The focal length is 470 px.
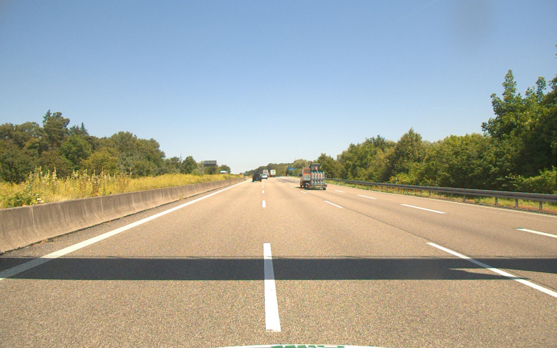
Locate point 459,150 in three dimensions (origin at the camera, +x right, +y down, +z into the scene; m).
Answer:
(14.04, -1.54, 37.39)

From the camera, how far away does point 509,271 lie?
766 cm

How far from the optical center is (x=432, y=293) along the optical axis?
6.18 metres

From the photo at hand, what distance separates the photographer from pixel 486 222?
1564cm

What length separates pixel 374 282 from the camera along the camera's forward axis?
6774 millimetres

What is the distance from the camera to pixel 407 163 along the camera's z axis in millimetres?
55455

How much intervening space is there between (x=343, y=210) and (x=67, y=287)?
15087 millimetres

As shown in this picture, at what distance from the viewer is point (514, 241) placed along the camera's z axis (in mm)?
11256

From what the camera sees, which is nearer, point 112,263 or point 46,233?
point 112,263

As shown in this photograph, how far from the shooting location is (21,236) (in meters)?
9.40

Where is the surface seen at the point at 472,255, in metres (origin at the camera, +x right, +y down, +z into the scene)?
(3.66, 1.56, 9.06)

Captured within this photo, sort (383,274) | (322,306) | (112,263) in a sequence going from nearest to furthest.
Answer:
(322,306) < (383,274) < (112,263)

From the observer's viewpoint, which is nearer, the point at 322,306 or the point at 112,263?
the point at 322,306

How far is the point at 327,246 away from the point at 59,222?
6.48 meters

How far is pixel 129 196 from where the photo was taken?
17402 mm

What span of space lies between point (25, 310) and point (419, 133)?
186 ft

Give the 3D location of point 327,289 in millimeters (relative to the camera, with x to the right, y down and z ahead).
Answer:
(594, 1528, 6331)

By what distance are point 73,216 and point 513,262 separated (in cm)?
1029

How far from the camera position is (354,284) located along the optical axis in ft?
21.9

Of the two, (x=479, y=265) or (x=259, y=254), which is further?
(x=259, y=254)

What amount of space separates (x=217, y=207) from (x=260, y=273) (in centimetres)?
1469

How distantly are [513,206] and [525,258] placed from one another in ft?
53.8

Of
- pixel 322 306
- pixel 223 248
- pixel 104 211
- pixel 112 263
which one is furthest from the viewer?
pixel 104 211
